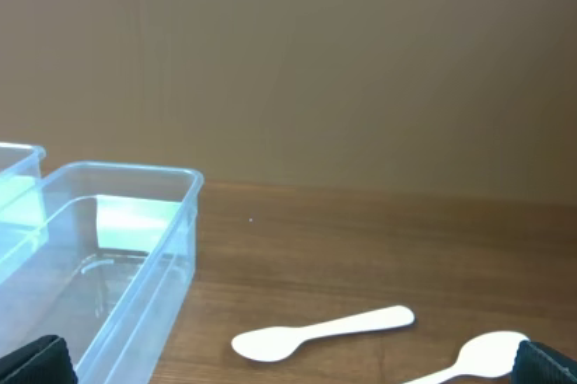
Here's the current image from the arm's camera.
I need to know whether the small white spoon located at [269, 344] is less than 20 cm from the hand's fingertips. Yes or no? No.
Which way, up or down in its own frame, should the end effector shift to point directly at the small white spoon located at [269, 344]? Down.
